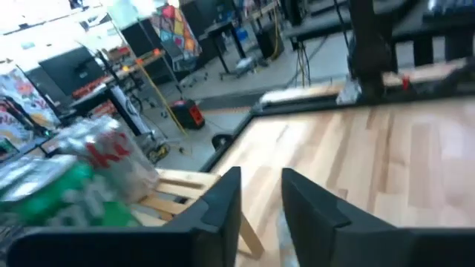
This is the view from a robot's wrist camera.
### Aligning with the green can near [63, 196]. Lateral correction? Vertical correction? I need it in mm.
153 millimetres left, 57 millimetres down.

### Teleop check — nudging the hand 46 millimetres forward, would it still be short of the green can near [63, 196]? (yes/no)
Yes.

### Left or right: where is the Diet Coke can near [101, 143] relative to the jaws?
Left.

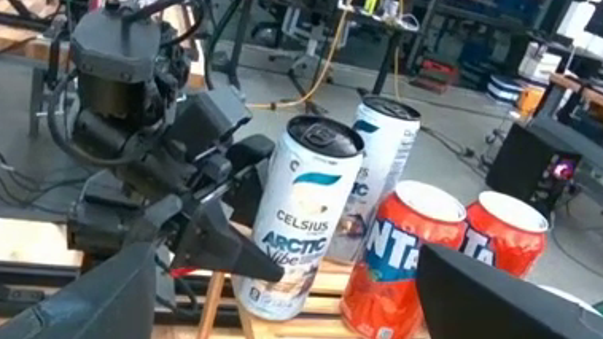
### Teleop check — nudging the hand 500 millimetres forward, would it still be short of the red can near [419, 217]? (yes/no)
No.

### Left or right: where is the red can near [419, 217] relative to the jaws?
Right.

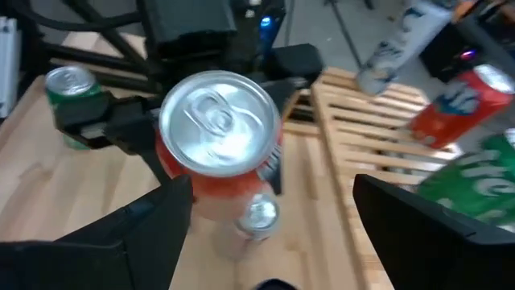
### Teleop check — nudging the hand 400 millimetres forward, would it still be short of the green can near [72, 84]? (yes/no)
No.

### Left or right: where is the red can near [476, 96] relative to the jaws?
Right.

